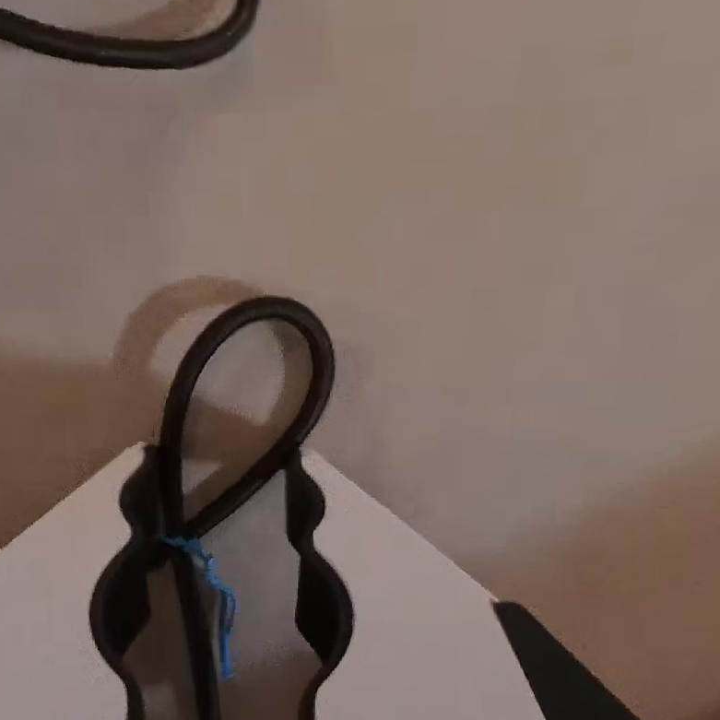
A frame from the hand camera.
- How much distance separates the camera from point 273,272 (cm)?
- That's 16.0 cm.
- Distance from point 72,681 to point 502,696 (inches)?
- I get 1.9 in.
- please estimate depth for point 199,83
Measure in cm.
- I'd estimate 16.2 cm.
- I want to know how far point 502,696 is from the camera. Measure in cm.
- Roughly 7.9 cm from the viewpoint.
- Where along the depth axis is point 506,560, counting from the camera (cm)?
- That's 16.1 cm.
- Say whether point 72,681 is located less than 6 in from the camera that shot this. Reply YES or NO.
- YES
